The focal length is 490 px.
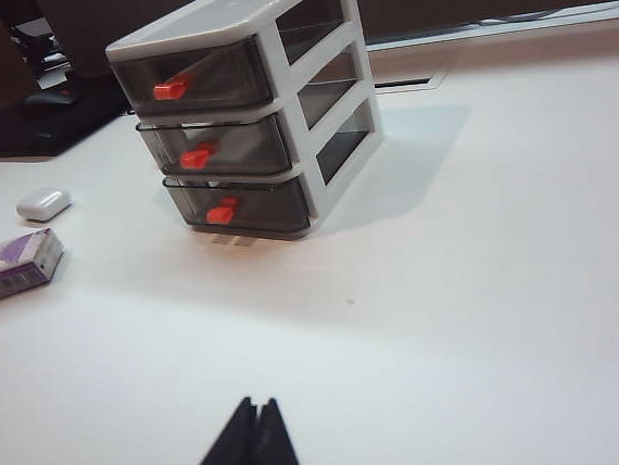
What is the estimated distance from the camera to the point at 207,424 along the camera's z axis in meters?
0.27

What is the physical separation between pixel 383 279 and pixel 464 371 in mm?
85

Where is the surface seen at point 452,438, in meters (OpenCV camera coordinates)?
(0.064, 0.092, 0.223)

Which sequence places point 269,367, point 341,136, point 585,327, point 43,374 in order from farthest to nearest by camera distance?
point 341,136, point 43,374, point 269,367, point 585,327

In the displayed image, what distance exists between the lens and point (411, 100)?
1.755 ft

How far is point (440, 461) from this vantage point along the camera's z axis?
216mm

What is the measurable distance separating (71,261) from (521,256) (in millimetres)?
379

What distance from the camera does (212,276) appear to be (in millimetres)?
374

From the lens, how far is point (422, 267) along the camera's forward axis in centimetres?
31.7

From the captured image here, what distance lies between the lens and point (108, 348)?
340 millimetres

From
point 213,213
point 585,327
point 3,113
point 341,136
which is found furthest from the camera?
point 3,113

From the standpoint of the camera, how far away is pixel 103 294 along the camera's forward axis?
0.39 m

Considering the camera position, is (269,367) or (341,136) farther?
(341,136)

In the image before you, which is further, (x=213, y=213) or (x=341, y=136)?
(x=341, y=136)

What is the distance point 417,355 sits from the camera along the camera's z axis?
264 millimetres

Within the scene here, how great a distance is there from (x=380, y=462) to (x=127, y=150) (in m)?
0.56

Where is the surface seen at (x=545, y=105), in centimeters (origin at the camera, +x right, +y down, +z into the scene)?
(21.1, -11.3, 44.3)

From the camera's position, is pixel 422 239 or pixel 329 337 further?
pixel 422 239

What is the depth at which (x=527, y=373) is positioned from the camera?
0.783 feet

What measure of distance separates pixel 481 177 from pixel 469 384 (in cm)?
18.8

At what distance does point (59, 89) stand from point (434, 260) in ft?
3.04

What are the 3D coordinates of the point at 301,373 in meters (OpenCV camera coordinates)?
(-0.005, 0.078, 0.276)

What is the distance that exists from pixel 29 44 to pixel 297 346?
1.43 metres
